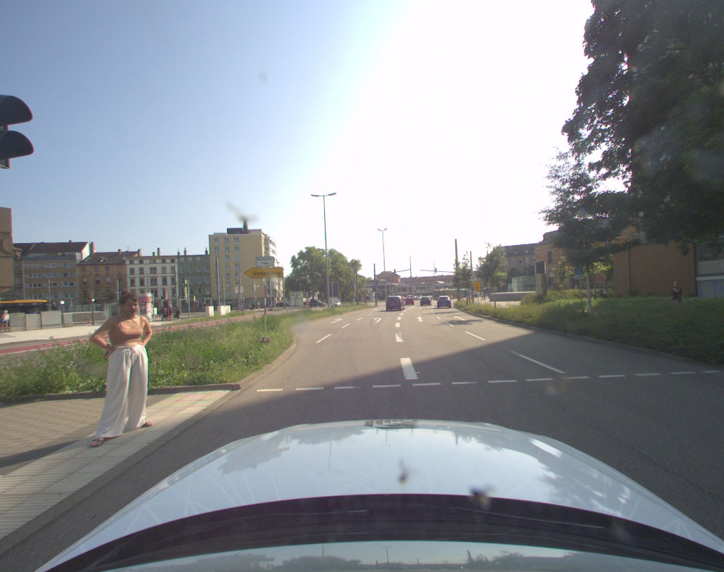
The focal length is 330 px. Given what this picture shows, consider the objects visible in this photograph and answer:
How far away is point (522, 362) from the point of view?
7.11 metres

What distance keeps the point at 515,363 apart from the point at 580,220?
6400 millimetres

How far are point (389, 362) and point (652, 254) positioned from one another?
3011 cm

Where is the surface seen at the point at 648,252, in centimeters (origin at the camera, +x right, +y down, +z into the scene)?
(2436, -281, 2603)

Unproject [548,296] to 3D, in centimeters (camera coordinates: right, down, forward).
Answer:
(1744, 96, 2919)

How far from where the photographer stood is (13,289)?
2112cm

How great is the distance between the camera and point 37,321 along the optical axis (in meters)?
28.3

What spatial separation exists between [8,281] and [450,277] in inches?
1661

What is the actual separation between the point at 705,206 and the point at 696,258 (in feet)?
48.1

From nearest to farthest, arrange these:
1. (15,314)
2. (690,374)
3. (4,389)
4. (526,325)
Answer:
(690,374), (4,389), (526,325), (15,314)

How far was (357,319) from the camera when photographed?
79.5 feet

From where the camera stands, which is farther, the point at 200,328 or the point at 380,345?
the point at 200,328

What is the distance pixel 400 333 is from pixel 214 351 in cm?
838

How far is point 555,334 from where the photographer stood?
1196 cm

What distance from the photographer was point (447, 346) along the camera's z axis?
984 cm

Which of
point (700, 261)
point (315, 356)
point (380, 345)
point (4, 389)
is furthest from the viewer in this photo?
point (700, 261)

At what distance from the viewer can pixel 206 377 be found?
6.04m

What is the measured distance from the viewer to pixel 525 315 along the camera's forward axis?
15045 mm

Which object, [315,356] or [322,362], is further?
[315,356]

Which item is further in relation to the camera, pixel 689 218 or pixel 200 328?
pixel 689 218

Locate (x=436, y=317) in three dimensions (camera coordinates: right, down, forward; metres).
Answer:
(5.83, 2.40, 24.87)

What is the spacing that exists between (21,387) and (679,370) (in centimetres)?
1178

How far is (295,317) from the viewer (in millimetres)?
20992
